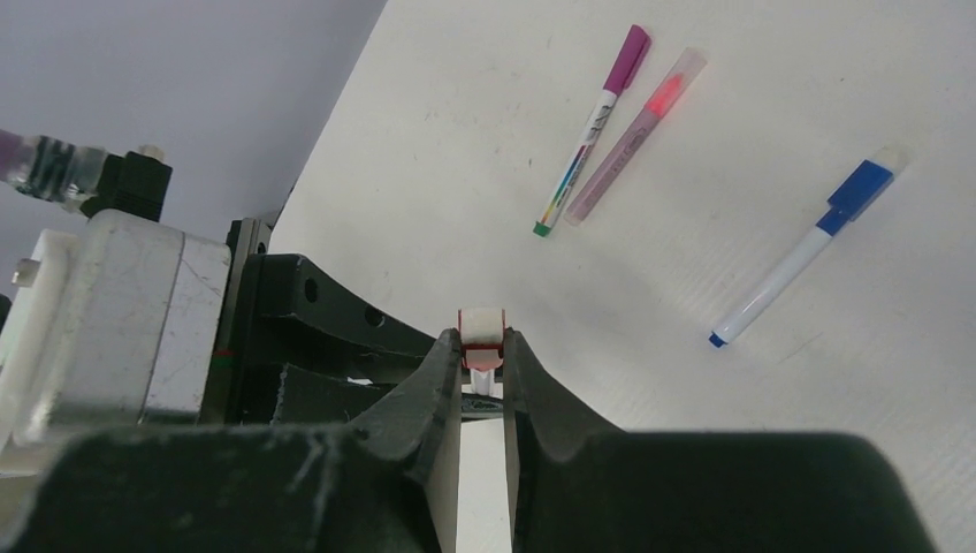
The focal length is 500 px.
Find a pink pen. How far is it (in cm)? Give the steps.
Position in the image: (686, 69)
Edge pixels: (571, 222), (699, 52)
Size in the image = √((699 - 571)² + (222 - 52)²) = 213 px
Real size ≈ 11.8 cm
Depth = focal length · real size / size in the image = 500 · 11.8 / 213 = 27.7 cm
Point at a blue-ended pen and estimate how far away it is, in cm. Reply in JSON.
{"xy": [879, 169], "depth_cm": 20.9}
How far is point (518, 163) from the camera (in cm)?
35.6
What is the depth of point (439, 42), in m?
0.44
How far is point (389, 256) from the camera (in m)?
0.44
